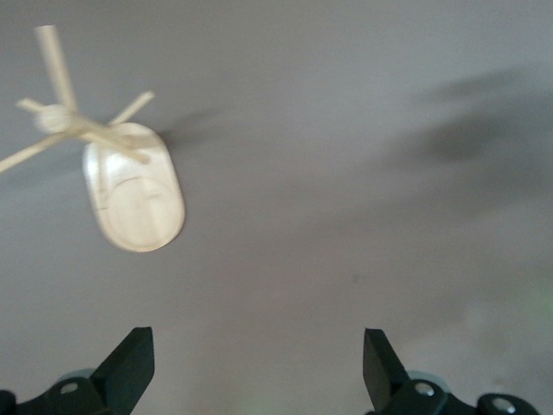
Which sits closer to the camera, the surface at (514, 267) or the surface at (58, 164), in this frame? -> That would be the surface at (58, 164).
Next, the distance between the surface at (472, 391) and the surface at (195, 212). Use mm. -> Just about 738 millimetres.
Give a pixel on the rack, and its distance along the optical axis in mm. -> (134, 188), 607 millimetres
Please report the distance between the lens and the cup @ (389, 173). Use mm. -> I'd need a view that shows the cup, and this one doesn't.
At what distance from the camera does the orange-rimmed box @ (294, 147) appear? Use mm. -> This photo doesn't show any orange-rimmed box.
